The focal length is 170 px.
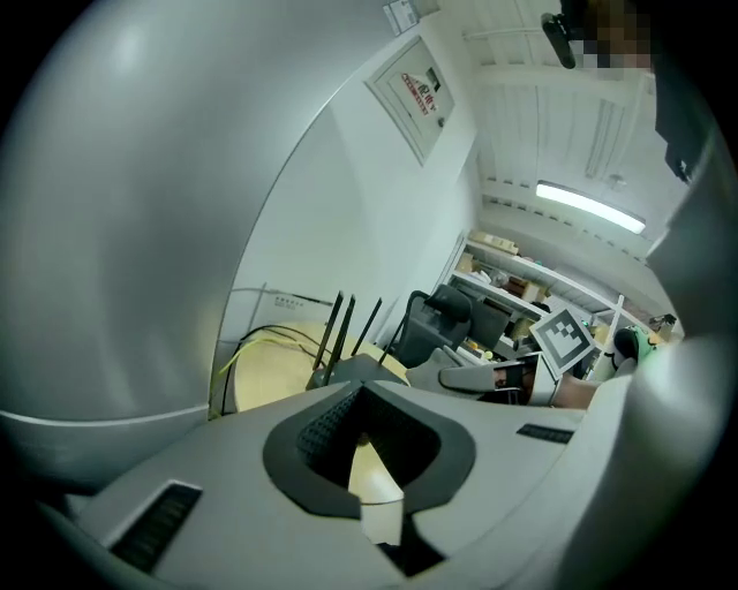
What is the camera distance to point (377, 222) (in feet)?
2.442

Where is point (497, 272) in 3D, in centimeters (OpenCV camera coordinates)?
(196.0, -24.7, 222.6)

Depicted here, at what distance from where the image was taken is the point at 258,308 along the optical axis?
528 millimetres

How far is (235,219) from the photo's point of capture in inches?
6.17

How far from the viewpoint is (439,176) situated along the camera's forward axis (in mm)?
910

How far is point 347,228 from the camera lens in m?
0.653

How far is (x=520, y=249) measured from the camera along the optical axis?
247.8 centimetres

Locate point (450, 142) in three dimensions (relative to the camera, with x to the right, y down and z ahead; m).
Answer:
(0.533, -0.933, 0.840)

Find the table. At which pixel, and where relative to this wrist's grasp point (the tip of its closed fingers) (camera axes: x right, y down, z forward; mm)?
(271, 375), offset (-209, 130, 210)

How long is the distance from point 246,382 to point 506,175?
10.537 feet

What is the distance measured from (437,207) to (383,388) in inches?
47.32

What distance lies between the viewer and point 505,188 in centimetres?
194.5

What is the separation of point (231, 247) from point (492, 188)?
3164mm

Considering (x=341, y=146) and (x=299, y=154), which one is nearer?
(x=299, y=154)

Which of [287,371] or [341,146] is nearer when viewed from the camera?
[287,371]

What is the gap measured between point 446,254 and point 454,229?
1.036ft

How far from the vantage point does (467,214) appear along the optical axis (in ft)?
6.799

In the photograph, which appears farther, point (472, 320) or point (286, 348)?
point (472, 320)
